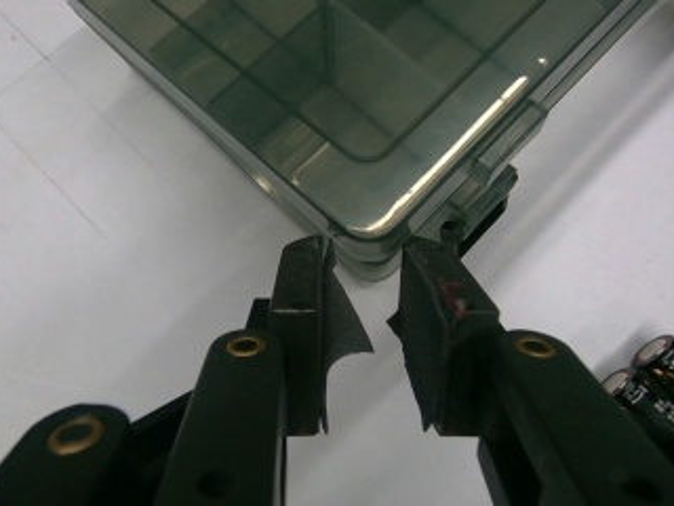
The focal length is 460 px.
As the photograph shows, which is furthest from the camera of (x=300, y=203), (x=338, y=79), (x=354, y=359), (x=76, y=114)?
(x=76, y=114)

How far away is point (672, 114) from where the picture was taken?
0.17 meters

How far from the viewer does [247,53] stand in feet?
0.41

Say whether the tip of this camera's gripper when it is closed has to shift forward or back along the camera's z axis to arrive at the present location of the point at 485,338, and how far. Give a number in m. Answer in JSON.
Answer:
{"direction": "back", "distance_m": 0.039}

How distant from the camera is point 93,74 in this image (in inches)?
6.76

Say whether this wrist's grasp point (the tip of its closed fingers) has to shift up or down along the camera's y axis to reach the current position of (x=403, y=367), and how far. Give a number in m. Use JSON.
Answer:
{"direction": "down", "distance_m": 0.029}

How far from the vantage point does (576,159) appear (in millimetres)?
162

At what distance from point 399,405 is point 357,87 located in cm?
9.4

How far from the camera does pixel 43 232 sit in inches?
6.16

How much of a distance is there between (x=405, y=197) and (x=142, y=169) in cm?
10.4

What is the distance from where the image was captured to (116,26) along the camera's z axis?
0.414 ft

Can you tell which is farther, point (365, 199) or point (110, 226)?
point (110, 226)

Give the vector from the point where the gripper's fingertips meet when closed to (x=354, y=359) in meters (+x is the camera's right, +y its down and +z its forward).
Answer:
(0.001, 0.026, 0.032)

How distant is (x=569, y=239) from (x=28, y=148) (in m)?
0.20

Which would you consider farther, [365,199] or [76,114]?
[76,114]

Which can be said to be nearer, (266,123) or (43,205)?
(266,123)

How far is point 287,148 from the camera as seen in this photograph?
11.5cm

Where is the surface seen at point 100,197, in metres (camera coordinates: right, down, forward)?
(-0.085, -0.020, 0.159)

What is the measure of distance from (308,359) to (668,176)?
15.2cm

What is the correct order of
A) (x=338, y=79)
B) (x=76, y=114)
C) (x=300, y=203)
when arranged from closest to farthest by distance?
1. (x=300, y=203)
2. (x=338, y=79)
3. (x=76, y=114)

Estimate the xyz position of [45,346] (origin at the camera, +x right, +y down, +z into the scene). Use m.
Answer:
(-0.097, 0.031, 0.147)

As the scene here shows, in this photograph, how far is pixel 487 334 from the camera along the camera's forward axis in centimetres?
7.4

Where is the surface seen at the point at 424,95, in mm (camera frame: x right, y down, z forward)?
(22, -41, 119)

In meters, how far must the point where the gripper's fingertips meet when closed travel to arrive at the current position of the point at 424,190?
0.03

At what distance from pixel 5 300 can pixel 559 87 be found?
185 millimetres

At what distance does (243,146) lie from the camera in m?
0.12

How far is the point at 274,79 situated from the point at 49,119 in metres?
0.10
